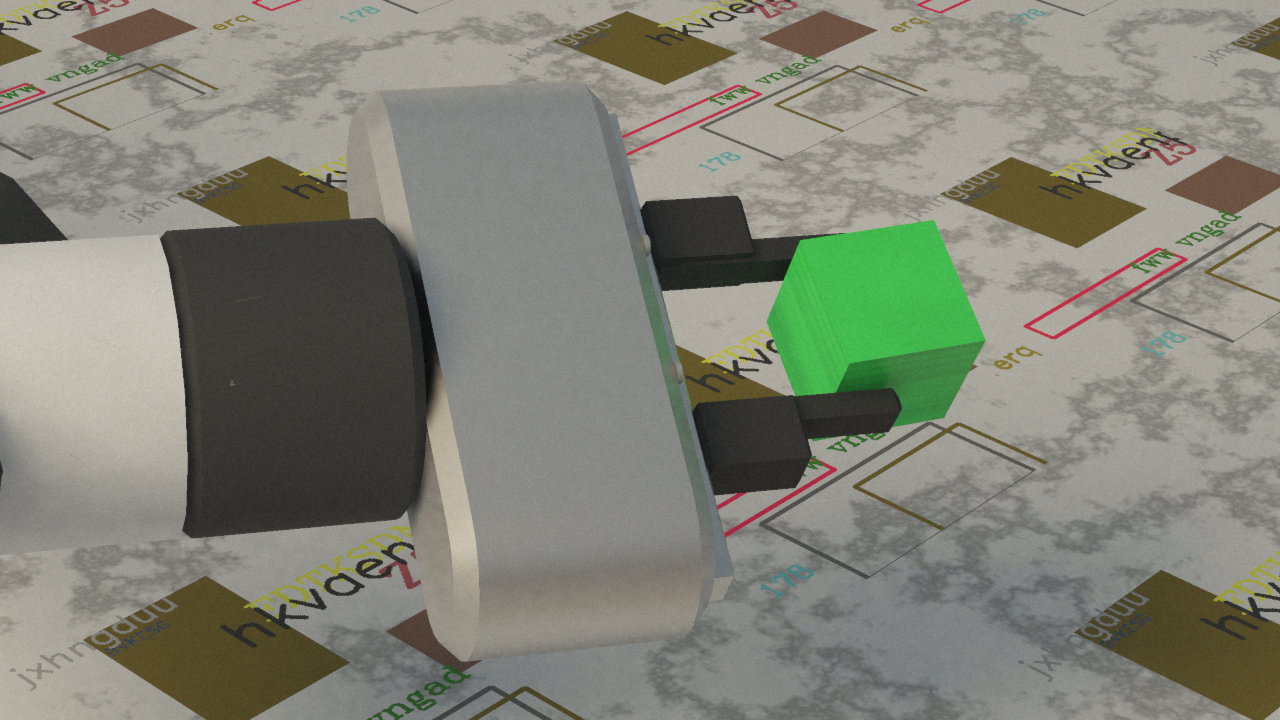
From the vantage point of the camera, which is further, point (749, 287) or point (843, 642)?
point (749, 287)

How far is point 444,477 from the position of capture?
1.979ft

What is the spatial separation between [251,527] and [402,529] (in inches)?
9.28

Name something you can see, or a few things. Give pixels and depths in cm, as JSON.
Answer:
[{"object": "block", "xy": [877, 319], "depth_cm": 65.0}]

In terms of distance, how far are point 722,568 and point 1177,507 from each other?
0.960 ft

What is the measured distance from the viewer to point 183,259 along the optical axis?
1.983 ft

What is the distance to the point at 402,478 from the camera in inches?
24.17

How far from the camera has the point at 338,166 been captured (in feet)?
3.492

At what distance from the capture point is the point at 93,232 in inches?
39.91

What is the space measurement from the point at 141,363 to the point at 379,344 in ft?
0.162

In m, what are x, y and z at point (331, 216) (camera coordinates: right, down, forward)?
(-0.110, -0.051, 1.029)

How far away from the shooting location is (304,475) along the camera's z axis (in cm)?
60.6

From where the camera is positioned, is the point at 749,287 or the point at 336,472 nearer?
the point at 336,472

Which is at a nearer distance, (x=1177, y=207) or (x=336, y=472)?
(x=336, y=472)

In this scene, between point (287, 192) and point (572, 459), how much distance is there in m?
0.458

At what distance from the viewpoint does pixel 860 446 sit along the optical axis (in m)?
0.900

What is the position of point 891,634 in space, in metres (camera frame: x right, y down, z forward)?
(0.071, 0.077, 0.812)

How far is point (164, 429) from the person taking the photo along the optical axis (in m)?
0.593
